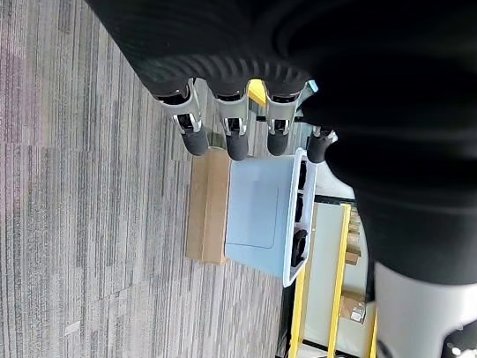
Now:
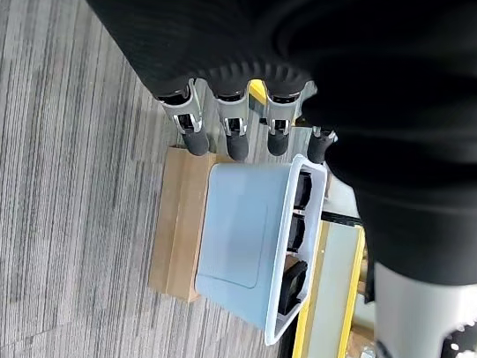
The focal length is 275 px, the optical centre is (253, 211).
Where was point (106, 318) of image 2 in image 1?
[161, 281]
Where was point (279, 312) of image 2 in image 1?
[290, 266]
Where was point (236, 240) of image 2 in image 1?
[255, 214]
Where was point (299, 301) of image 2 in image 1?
[303, 258]
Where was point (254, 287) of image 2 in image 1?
[272, 247]
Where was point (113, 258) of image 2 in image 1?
[163, 235]
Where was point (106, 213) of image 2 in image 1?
[158, 201]
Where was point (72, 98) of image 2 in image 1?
[135, 117]
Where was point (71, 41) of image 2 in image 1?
[134, 76]
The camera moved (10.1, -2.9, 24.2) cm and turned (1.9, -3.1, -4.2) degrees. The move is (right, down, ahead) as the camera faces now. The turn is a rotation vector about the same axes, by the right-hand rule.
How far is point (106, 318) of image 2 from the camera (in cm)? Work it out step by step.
Same point in image 1: (161, 281)
Lens distortion: small
Corrected for the turn = (161, 281) rotated by (-1.9, 3.1, 4.2) degrees = (171, 283)
Parallax in x = 171 - 106 = 65 px
Pixels from centre = 171 - 253 = -82 px
Depth = (focal length · move right - pixels from centre · move ahead) / parallax = (275 · 10.1 - (-82) · 24.2) / 65 = (2777.5 - (-1984.4)) / 65 = 4761.9 / 65 = 73.3 cm
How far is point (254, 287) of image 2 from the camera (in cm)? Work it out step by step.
Same point in image 1: (272, 247)
Lens distortion: small
Corrected for the turn = (272, 247) rotated by (-1.9, 3.1, 4.2) degrees = (284, 258)
Parallax in x = 284 - 254 = 30 px
Pixels from centre = 284 - 253 = 31 px
Depth = (focal length · move right - pixels from centre · move ahead) / parallax = (275 · 10.1 - 31 · 24.2) / 30 = (2777.5 - 750.2) / 30 = 2027.3 / 30 = 67.6 cm
